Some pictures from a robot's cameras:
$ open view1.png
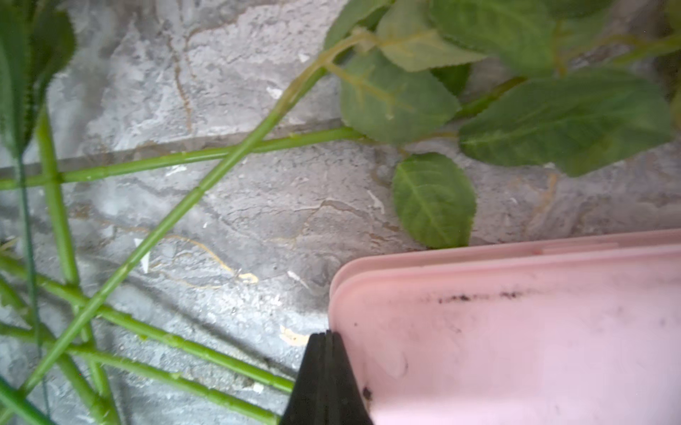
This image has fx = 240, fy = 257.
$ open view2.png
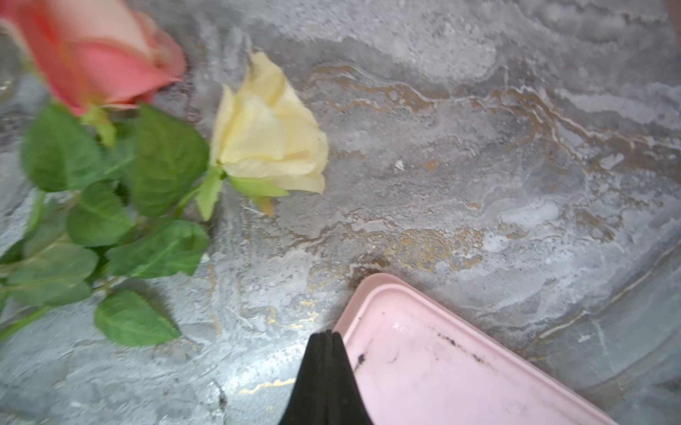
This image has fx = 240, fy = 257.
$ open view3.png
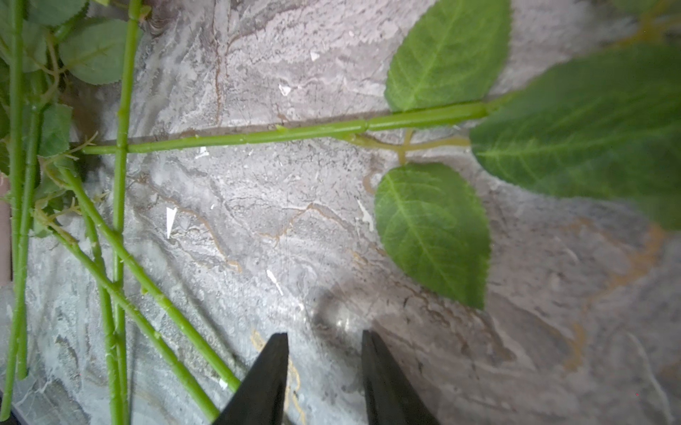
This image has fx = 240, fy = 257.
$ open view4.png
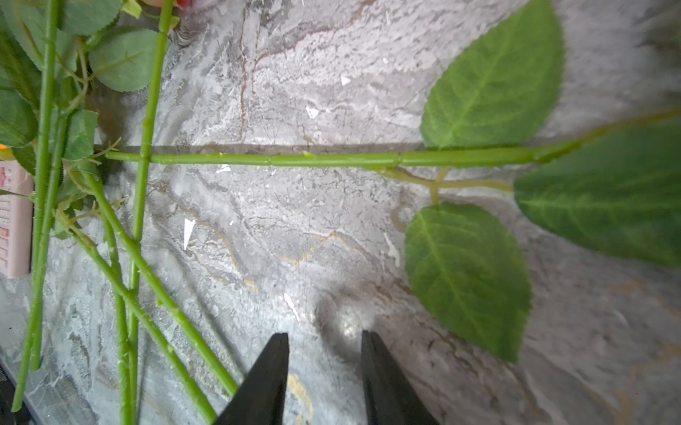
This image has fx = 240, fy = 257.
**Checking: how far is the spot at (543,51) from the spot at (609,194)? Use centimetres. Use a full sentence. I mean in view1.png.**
The distance from the spot at (543,51) to the spot at (609,194) is 7.6 centimeters.

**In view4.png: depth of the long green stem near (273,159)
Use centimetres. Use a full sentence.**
The long green stem near (273,159) is at a depth of 10.8 centimeters.

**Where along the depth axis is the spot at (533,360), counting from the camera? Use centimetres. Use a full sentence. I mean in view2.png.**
The spot at (533,360) sits 16.7 centimeters from the camera.

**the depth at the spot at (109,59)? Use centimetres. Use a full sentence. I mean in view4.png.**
The camera's distance to the spot at (109,59) comes out to 15.6 centimeters.

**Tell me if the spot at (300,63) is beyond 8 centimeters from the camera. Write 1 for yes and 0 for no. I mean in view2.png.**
1

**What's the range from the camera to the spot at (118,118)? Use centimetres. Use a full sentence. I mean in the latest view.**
Seen from the camera, the spot at (118,118) lies at a depth of 19.6 centimeters.

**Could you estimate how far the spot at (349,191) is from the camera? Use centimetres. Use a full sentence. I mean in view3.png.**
The spot at (349,191) appears at a camera distance of 10.3 centimeters.

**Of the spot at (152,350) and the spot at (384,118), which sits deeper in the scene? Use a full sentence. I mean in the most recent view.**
As for the spot at (152,350) and the spot at (384,118), the farther away is the spot at (152,350).

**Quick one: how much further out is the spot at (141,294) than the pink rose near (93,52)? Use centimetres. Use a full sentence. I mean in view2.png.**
Taking the pink rose near (93,52) as the reference, the spot at (141,294) is farther away by 4.7 centimeters.

